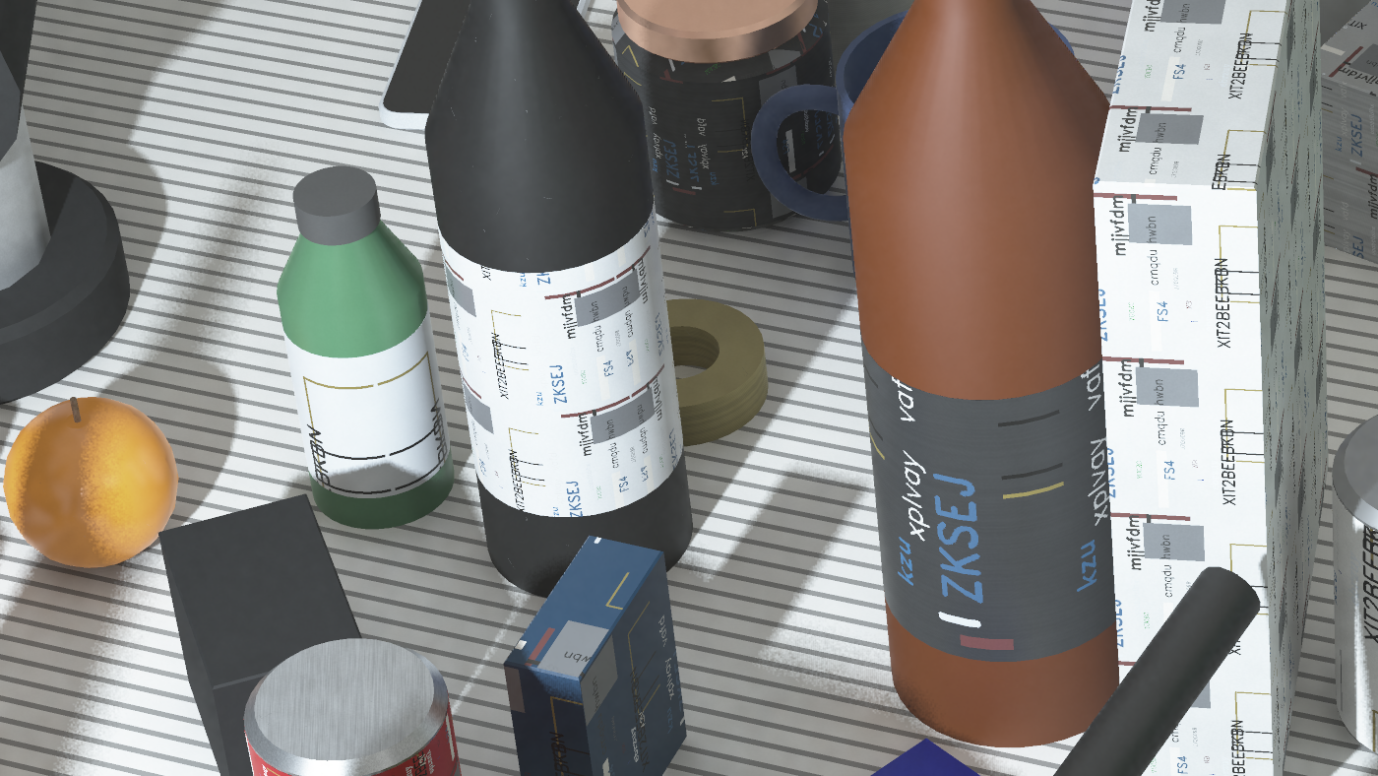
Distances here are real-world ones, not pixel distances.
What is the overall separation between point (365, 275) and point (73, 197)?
224mm

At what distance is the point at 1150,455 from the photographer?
1.64 meters

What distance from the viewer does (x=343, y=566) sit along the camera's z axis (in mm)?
1888

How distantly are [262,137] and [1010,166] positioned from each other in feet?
1.79

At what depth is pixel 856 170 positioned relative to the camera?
1657mm

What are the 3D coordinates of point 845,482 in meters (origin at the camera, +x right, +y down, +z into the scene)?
(0.058, 0.035, 1.900)

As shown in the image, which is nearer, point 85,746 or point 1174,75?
point 1174,75

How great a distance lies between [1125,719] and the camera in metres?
1.59

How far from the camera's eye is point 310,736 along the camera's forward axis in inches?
64.40

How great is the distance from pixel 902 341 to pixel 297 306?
269 mm

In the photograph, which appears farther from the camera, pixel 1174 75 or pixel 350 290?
pixel 350 290

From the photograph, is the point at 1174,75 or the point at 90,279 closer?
the point at 1174,75

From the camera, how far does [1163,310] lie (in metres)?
1.60

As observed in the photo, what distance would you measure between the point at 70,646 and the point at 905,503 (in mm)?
331

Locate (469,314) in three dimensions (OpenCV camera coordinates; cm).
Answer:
(-7.7, -2.6, 179.6)

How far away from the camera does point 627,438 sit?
5.976 ft

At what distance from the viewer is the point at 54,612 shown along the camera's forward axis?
1883mm

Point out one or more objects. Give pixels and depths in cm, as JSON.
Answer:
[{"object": "box", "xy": [599, 670], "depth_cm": 171.3}]
